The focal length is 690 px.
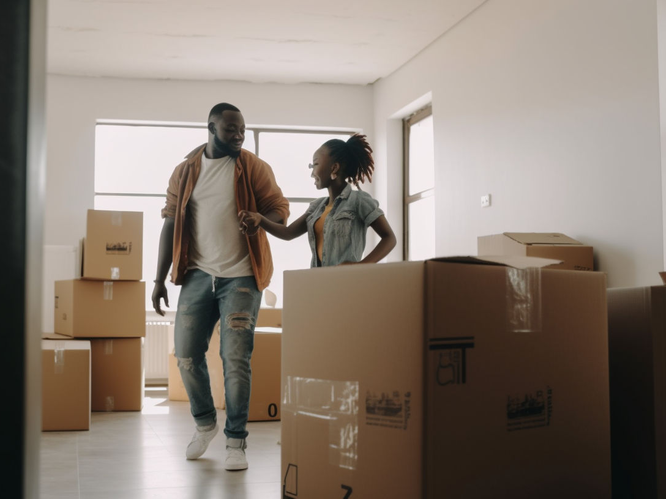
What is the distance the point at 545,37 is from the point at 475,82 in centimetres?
80

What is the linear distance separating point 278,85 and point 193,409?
4.44 m

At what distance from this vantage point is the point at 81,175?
5.79 metres

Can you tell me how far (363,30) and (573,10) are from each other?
174 cm

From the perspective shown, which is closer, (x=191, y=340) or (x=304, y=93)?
(x=191, y=340)

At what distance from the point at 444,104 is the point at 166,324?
9.36ft

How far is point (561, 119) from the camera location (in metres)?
3.89

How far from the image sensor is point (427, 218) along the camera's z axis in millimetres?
5878

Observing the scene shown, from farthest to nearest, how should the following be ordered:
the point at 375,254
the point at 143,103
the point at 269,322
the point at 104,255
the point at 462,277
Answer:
the point at 143,103 > the point at 269,322 > the point at 104,255 > the point at 375,254 > the point at 462,277

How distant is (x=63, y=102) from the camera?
584 cm

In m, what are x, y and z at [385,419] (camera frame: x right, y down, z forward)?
(0.07, 0.23, 0.94)

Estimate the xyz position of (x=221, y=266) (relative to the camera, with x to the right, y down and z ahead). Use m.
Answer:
(-0.38, 0.06, 2.35)

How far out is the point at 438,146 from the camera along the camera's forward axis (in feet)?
17.6

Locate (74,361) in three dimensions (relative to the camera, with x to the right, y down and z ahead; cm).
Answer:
(-120, 52, 315)

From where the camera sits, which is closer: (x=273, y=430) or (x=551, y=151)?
(x=273, y=430)

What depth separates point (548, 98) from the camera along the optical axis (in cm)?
401

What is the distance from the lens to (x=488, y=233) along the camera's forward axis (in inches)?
182

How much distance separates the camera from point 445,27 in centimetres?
509

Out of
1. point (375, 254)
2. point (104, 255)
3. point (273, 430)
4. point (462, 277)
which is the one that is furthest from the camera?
point (104, 255)

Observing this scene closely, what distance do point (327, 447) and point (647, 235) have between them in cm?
265

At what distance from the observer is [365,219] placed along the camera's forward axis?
230cm

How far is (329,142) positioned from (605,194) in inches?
67.9

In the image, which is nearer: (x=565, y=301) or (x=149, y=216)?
(x=565, y=301)
